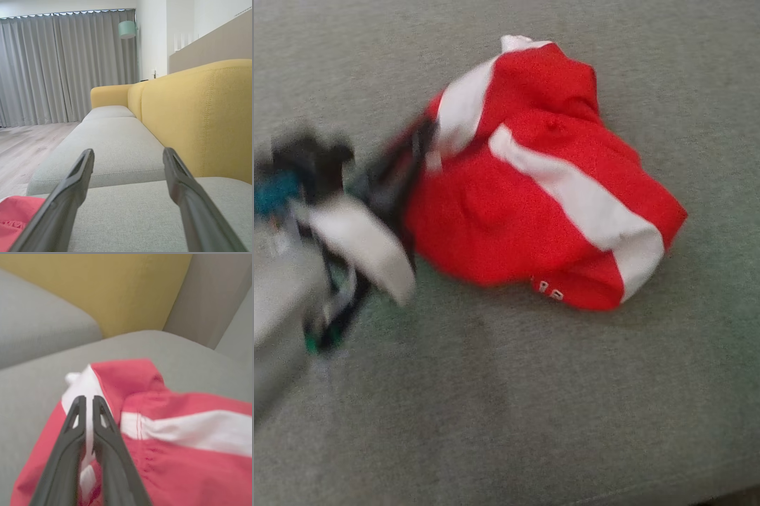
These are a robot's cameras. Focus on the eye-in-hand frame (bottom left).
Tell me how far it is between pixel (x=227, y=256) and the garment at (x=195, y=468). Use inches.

31.9 in

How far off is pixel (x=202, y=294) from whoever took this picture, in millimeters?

808 mm

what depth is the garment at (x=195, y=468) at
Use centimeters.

13.8 cm

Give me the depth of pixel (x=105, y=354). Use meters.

0.379 m

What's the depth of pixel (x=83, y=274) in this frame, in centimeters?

67.8 cm

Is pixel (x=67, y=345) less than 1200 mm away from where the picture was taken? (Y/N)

Y

